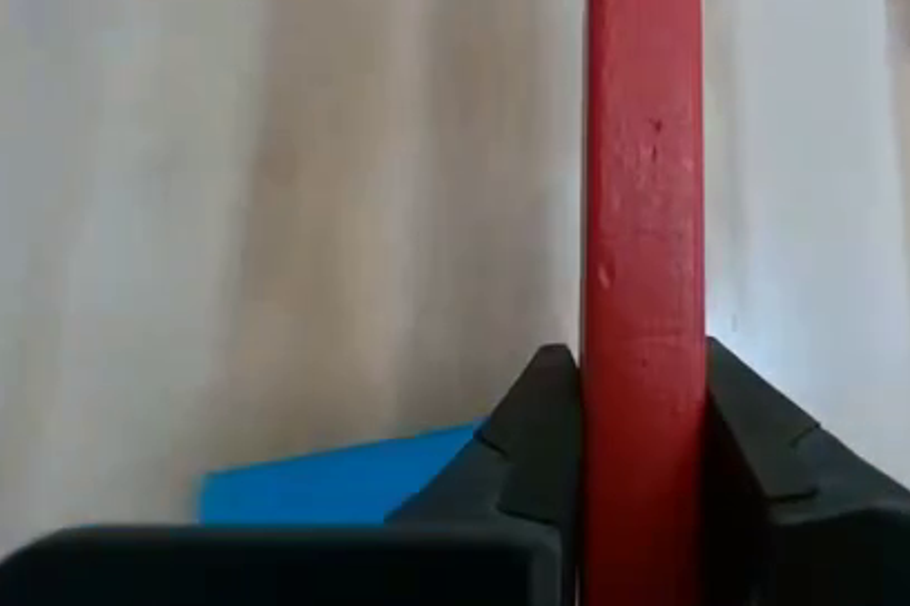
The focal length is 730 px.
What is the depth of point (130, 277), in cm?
18.1
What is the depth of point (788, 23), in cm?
20.3
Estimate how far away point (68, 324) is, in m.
0.178
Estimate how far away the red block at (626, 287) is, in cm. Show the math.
Physical size ≈ 1.4 cm
Edges: (583, 287), (703, 287)
Apparent size = 703 − 583 = 120 px
Depth = focal length × physical size ÷ apparent size = 730 × 1.4 ÷ 120 = 8.5 cm
